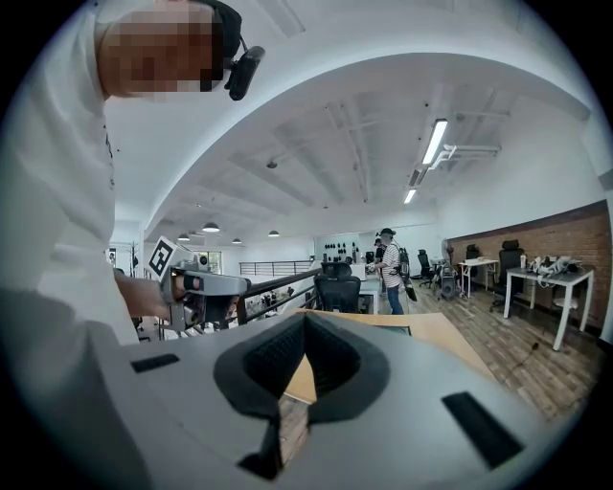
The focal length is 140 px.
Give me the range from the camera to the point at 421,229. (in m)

about 4.765 metres

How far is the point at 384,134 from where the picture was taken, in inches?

about 89.2 inches

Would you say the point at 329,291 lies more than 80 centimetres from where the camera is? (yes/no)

yes

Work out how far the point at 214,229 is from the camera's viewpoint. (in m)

about 3.942 metres

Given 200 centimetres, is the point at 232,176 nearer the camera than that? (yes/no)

no

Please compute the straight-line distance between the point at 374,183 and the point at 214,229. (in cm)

about 533.0 centimetres

